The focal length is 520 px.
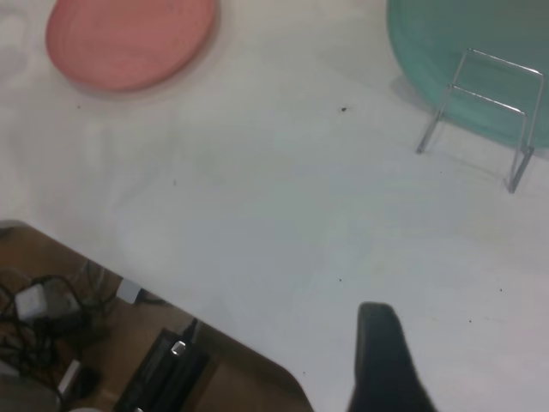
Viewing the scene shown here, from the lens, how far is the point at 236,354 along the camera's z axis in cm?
133.2

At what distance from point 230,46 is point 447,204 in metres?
0.293

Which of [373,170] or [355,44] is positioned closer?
[373,170]

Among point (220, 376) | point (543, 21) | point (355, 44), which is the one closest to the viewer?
point (543, 21)

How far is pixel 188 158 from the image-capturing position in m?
0.531

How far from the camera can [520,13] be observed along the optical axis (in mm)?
375

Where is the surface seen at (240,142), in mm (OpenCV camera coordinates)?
(-30, -69, 527)

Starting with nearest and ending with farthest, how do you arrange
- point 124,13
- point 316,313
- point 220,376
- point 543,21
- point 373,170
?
point 543,21 → point 316,313 → point 373,170 → point 124,13 → point 220,376

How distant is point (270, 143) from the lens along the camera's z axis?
20.42 inches

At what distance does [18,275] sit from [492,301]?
4.704 feet

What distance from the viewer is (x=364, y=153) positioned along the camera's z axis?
494 mm

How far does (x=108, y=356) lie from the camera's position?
1411 mm

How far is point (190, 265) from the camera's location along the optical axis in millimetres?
482

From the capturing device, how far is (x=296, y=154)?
1.667 feet

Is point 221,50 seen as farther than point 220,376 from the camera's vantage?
No

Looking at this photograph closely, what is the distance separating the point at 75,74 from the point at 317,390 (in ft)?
1.406

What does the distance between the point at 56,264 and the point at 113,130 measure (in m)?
1.071

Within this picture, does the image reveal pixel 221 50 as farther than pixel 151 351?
No

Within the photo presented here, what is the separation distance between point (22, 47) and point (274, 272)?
440 millimetres

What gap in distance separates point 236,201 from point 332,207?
0.093 metres

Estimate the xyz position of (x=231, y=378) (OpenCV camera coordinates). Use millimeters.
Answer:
(-98, 420, 1312)

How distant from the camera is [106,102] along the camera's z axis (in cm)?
58.3

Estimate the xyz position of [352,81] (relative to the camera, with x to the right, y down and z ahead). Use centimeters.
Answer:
(8.3, -13.1, 53.0)
